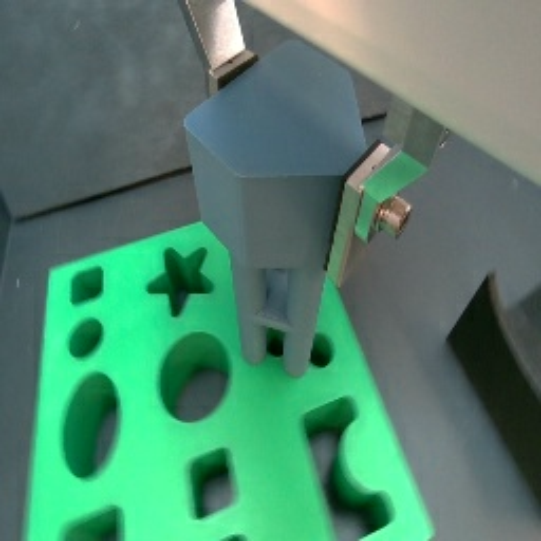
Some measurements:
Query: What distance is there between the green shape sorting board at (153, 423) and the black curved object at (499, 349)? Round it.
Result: The distance is about 25 cm.
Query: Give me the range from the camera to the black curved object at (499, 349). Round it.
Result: It's about 24 cm away.
